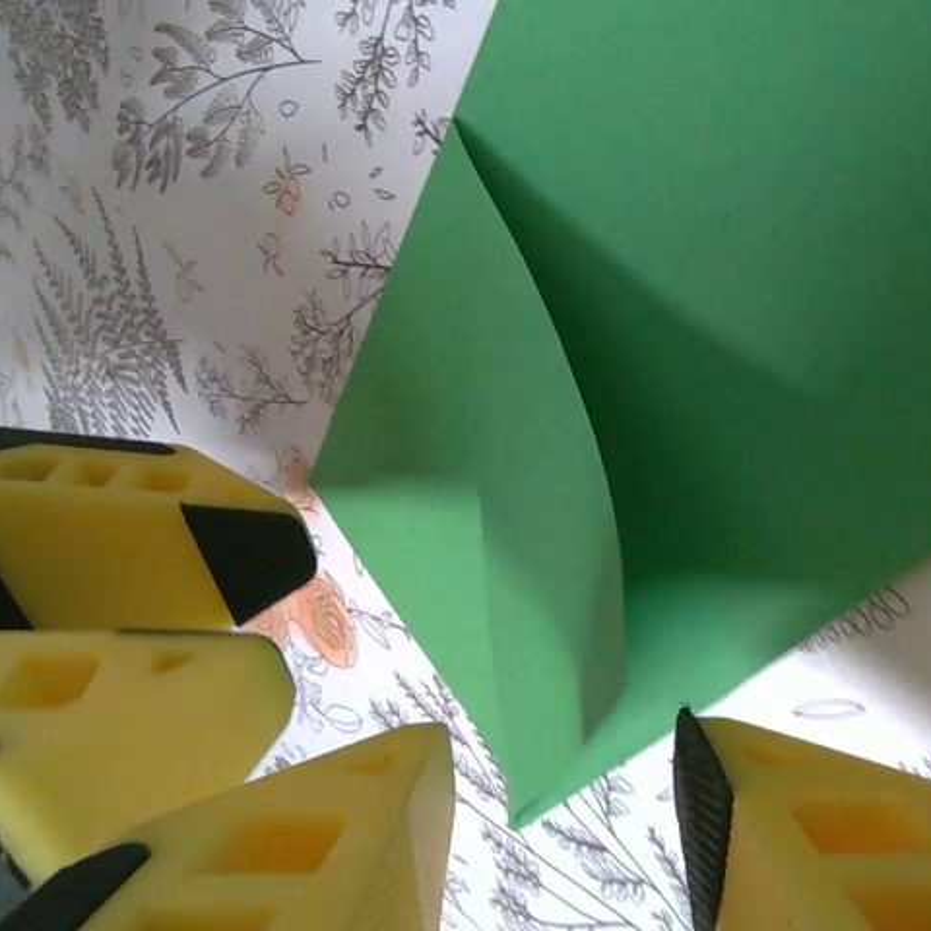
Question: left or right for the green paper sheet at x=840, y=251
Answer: right

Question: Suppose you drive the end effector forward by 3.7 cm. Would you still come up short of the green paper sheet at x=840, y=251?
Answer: no

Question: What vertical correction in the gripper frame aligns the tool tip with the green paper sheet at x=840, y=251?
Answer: 5.7 cm up

